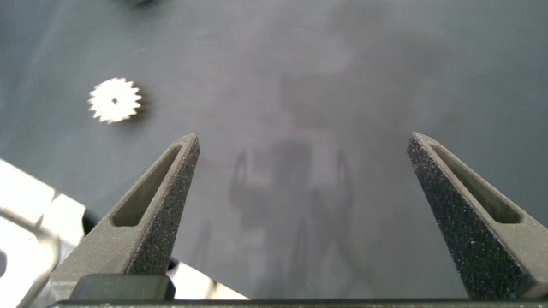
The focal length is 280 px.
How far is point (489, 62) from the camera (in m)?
0.281
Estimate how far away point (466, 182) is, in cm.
9.5
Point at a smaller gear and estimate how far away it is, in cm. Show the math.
Pixel: (115, 97)
Edge pixels: (107, 81), (120, 120)
Span in pixels = sqrt((120 - 107)^2 + (120 - 81)^2) = 41 px
Actual span: about 4.1 cm
Distance from the camera = focal length * actual span / span in pixels = 280 * 4.1 / 41 = 28.0 cm
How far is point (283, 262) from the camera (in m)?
0.300
